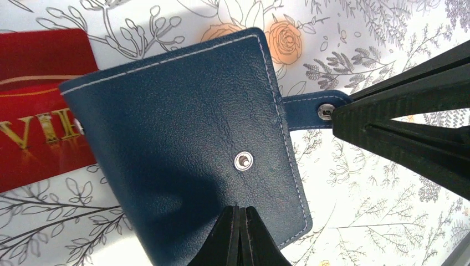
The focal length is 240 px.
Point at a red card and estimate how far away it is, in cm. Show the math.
Position in the image: (46, 56)
Opposite edges: (48, 30), (48, 177)
Size in pixels = 177 - 30 = 147 px
Physical size ≈ 5.6 cm
Depth = focal length * physical size / size in pixels = 240 * 5.6 / 147 = 9.1 cm
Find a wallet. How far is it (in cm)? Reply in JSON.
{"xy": [180, 113], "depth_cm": 8.5}
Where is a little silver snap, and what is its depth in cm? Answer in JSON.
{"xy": [244, 158], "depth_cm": 9.9}
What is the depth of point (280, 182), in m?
0.11
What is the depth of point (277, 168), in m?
0.11
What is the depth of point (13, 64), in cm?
8.5
